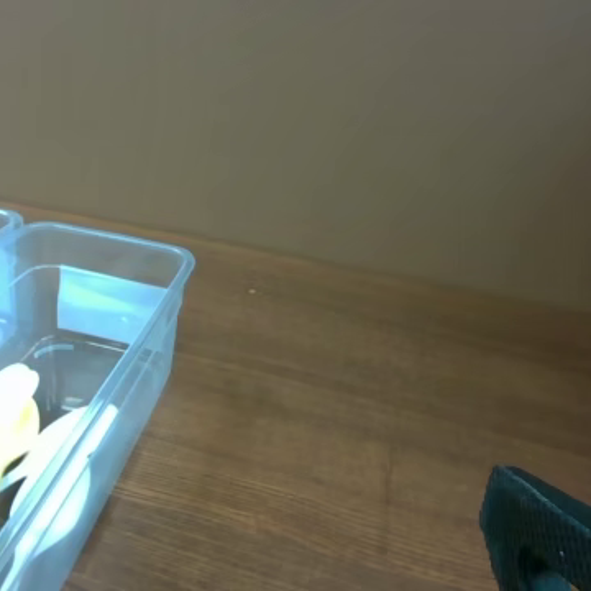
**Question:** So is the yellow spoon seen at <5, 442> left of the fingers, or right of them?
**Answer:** Left.

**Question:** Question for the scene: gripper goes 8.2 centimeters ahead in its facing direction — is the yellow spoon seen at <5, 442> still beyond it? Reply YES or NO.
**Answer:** YES.

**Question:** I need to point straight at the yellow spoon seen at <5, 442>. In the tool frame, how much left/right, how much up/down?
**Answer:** Left by 13.3 centimeters; down by 14.2 centimeters.

